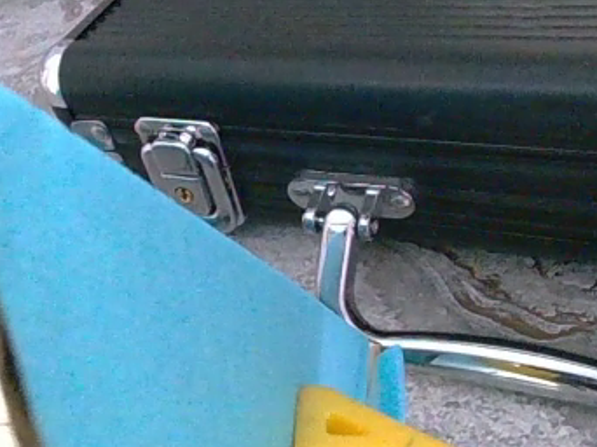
to avoid bumping into the metal latch at [184, 156], should the gripper go left or right? Answer: right
Given that the metal latch at [184, 156] won't move, must the metal handle at [494, 362] go left or right to reach it? Answer: left
Toward the metal handle at [494, 362] in the image: is the metal latch at [184, 156] moved up or down? Answer: down
